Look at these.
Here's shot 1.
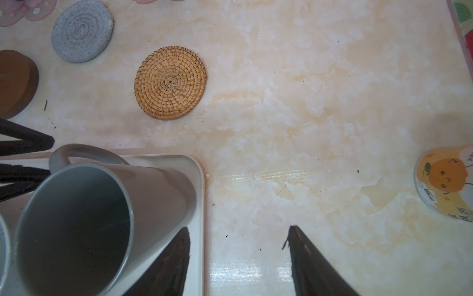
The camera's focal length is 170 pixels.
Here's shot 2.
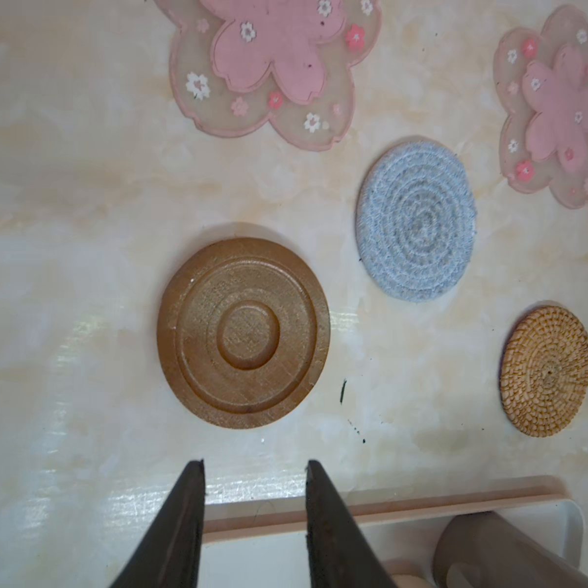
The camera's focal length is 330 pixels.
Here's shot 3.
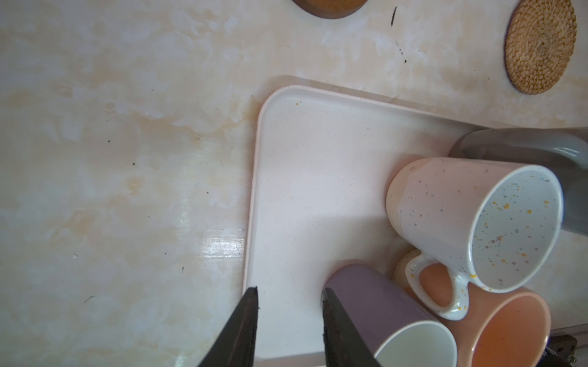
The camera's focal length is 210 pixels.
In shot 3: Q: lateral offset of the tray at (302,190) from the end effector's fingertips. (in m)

0.016 meters to the right, roughly.

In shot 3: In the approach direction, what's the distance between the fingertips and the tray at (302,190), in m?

Roughly 0.115 meters ahead of the tips.

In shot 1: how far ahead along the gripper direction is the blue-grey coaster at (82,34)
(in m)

Close to 0.252 meters.

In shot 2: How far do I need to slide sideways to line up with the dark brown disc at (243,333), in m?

I'd say 0.004 meters to the left.

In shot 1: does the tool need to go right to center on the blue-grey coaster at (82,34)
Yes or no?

no

